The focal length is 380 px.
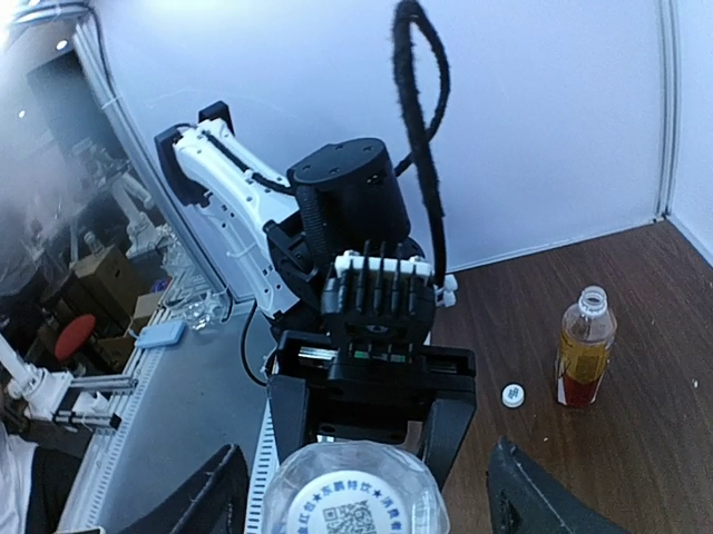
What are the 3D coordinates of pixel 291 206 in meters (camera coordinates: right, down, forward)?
(-0.059, -0.049, 0.313)

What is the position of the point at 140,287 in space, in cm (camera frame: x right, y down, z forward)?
(-178.5, 18.4, 269.9)

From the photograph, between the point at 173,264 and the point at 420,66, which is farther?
the point at 173,264

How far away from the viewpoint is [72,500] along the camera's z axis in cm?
50.4

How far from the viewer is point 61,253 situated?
96.65 inches

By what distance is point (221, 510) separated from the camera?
0.072 m

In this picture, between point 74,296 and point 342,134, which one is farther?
point 74,296

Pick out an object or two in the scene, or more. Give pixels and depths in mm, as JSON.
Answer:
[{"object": "amber bottle", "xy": [584, 347], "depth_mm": 349}]

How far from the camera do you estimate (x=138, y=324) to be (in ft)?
5.429

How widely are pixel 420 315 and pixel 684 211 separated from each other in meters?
0.800

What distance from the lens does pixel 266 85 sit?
55.4 centimetres

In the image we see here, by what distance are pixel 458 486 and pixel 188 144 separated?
0.500 meters

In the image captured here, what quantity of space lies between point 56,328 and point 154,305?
120.9 cm

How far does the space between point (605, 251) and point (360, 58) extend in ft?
1.815

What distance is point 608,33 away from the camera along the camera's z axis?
46.3 centimetres

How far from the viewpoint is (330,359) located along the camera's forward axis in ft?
0.595

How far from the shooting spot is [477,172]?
2.089 ft
